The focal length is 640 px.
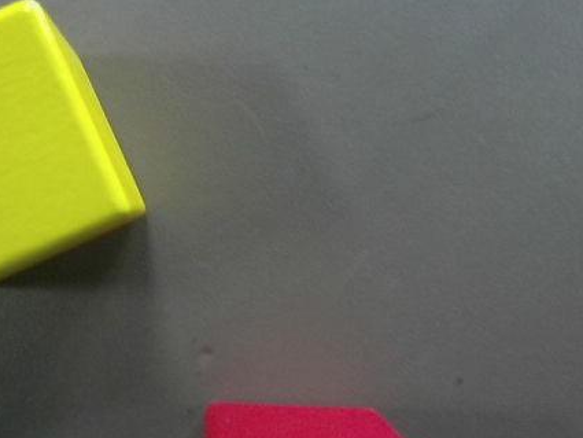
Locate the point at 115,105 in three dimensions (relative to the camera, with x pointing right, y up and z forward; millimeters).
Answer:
(-49, 32, 173)

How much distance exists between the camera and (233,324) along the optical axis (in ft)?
0.584

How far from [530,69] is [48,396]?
0.165 metres

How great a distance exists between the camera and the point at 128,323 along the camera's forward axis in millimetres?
174

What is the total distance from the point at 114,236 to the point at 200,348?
0.039 metres

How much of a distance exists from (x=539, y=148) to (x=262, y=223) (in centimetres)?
8.3

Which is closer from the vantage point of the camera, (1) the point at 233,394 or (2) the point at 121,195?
(2) the point at 121,195

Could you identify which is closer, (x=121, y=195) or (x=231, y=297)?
(x=121, y=195)

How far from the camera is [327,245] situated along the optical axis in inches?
7.16

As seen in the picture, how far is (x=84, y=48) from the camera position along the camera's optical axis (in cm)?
17.2

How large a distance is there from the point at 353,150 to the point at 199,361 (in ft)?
0.240

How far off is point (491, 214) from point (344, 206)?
0.043m

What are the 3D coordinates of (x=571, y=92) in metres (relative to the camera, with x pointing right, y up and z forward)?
(0.081, 0.037, 0.193)

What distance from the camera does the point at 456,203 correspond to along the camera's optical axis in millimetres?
187

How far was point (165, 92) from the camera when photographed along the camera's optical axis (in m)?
0.175

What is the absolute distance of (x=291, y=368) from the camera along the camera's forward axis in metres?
0.180

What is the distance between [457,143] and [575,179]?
0.119 ft

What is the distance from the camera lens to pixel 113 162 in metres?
0.133

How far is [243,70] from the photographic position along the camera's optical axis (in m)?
0.178

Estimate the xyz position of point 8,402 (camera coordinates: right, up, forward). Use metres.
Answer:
(-0.076, -0.050, 0.169)

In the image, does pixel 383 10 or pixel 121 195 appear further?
pixel 383 10
